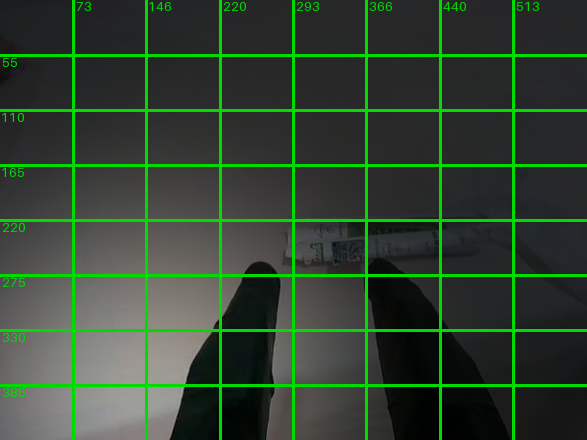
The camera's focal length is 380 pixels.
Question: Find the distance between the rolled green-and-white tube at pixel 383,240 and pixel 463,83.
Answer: 258 millimetres

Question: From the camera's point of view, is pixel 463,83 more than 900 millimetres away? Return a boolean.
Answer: False

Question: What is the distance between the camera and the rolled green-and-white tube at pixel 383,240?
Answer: 269 millimetres

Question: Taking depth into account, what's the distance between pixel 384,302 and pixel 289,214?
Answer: 222 millimetres

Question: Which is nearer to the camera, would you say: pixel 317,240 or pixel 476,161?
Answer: Pixel 317,240

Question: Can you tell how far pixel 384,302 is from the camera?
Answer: 87 millimetres

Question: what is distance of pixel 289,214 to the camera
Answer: 307 millimetres

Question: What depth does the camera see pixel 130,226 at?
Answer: 320 millimetres

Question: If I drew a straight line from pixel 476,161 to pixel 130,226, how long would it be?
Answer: 305 millimetres

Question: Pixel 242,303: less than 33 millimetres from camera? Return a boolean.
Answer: False

